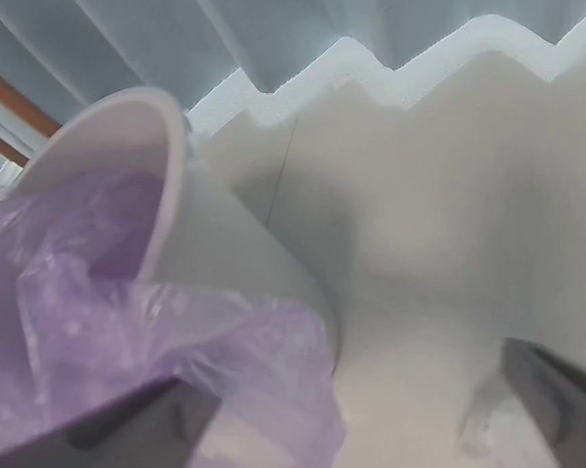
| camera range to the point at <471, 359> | 27 centimeters |
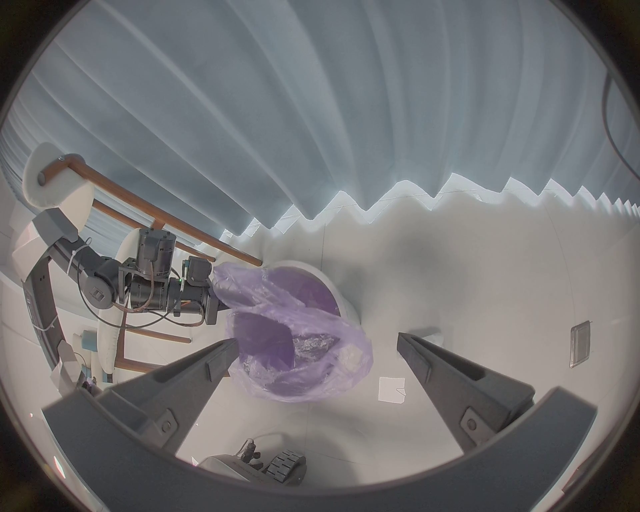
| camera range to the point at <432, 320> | 37 centimeters |
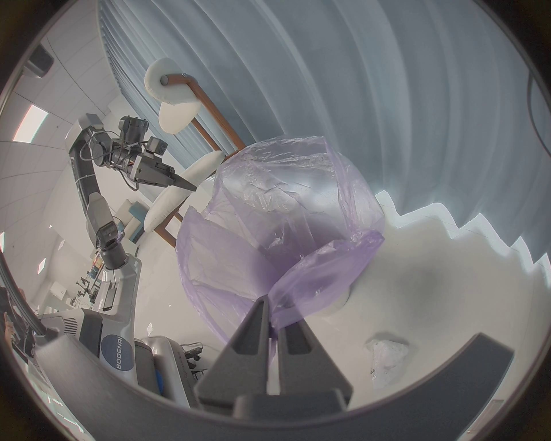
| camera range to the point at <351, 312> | 36 centimeters |
